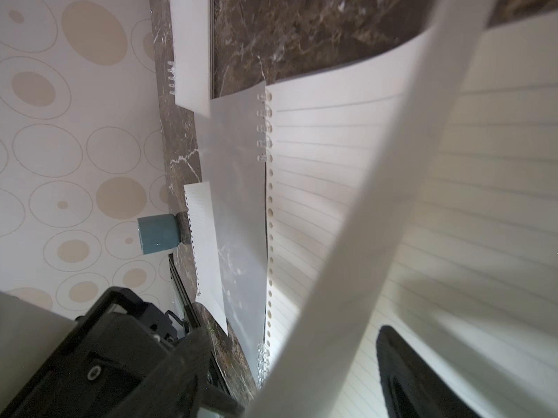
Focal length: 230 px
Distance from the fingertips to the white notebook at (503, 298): 8cm.
